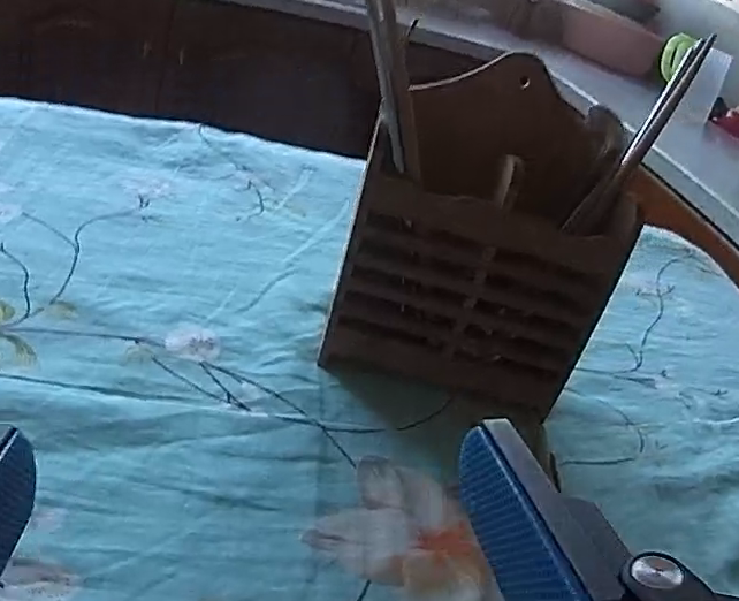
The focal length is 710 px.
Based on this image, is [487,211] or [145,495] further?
[487,211]

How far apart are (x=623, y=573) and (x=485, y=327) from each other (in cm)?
30.0

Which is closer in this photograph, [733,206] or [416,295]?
[416,295]

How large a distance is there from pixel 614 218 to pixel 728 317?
0.346 metres

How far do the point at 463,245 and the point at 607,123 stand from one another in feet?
0.411

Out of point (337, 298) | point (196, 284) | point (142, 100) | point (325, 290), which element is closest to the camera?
point (337, 298)

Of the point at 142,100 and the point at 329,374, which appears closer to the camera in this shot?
the point at 329,374

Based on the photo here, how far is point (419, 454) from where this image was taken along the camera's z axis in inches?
13.87

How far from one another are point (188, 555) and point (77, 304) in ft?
0.567

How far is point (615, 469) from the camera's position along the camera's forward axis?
15.14 inches

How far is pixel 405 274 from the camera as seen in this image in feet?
1.195

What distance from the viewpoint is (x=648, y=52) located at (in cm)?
161.6

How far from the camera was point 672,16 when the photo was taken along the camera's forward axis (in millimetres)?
1722

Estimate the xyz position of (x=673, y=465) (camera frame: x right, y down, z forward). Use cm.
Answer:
(19.0, 10.2, 40.2)

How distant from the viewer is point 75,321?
0.354 meters

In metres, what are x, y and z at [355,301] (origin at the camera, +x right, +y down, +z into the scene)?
(-0.008, 0.000, 0.374)

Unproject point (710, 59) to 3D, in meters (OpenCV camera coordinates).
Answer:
(0.711, -0.461, 1.265)

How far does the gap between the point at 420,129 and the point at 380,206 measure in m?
0.063

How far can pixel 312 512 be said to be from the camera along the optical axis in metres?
0.298

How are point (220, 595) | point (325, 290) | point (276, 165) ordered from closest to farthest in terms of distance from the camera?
1. point (220, 595)
2. point (325, 290)
3. point (276, 165)

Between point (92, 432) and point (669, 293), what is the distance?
20.86 inches

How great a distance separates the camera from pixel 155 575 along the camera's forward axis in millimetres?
244

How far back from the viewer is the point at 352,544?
28.9 centimetres
